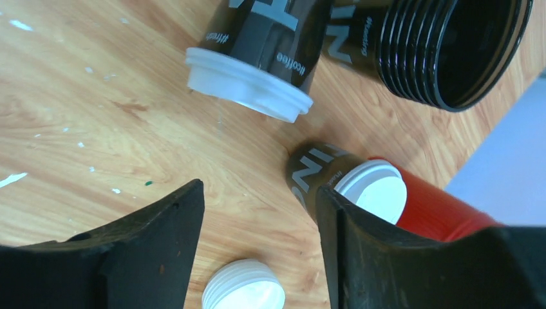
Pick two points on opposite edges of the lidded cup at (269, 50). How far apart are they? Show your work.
Real size: about 6.8 cm
Edges: (205, 36), (317, 62)
Size in the image = sqrt((317 - 205)^2 + (62 - 36)^2) = 115 px
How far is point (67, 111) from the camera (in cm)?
18.7
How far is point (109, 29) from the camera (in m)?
0.179
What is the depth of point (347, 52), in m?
0.213
